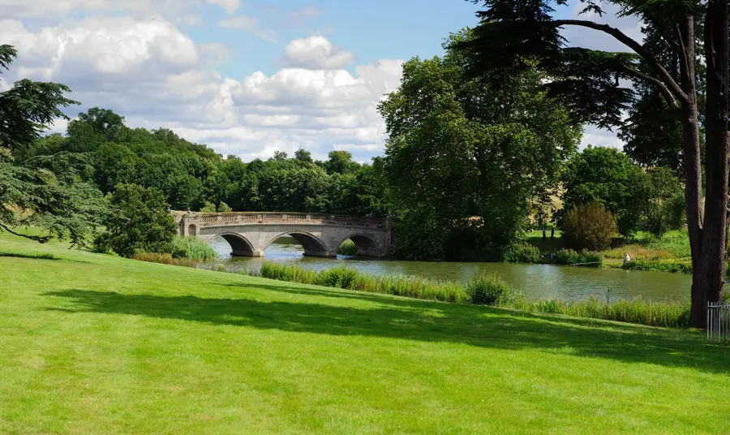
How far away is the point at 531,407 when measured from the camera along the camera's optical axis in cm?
810

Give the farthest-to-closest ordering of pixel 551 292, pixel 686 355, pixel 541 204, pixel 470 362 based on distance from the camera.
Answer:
pixel 541 204 > pixel 551 292 > pixel 686 355 > pixel 470 362

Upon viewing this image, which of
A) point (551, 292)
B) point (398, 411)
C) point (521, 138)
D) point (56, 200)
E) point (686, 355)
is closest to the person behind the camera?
point (398, 411)

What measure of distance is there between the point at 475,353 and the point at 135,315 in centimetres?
599

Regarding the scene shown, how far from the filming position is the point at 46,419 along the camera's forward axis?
273 inches

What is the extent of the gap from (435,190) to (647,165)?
81.7 ft

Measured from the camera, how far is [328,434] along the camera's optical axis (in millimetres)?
6918

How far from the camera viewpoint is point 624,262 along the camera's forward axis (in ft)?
154

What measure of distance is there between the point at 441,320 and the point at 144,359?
729 centimetres

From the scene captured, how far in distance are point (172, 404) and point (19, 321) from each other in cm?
503

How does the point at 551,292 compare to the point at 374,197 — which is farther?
the point at 374,197

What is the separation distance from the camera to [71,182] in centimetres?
2244

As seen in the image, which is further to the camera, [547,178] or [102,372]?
[547,178]

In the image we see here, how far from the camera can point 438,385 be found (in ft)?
29.0

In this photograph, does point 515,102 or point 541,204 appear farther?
point 541,204

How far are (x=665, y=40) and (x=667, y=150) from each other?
311 centimetres

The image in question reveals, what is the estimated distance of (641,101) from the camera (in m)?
19.4

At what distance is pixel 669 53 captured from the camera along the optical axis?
19578 mm

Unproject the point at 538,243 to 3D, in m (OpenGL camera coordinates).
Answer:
(13.58, -2.00, -57.06)

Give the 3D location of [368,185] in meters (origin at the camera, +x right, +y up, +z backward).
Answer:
(0.33, 2.91, -66.06)

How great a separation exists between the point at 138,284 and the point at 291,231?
37.6 m

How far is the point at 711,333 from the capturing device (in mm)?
15328

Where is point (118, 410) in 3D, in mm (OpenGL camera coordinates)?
(-2489, -1948, -7355)
